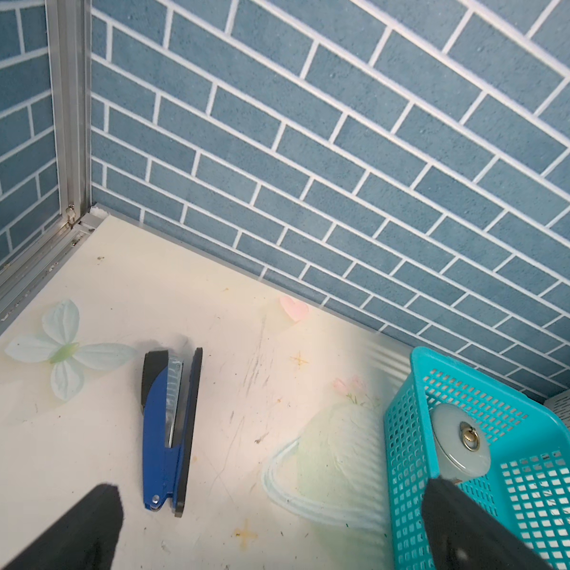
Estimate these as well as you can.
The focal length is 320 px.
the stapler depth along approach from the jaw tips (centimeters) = 16.6
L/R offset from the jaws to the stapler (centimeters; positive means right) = -10.3
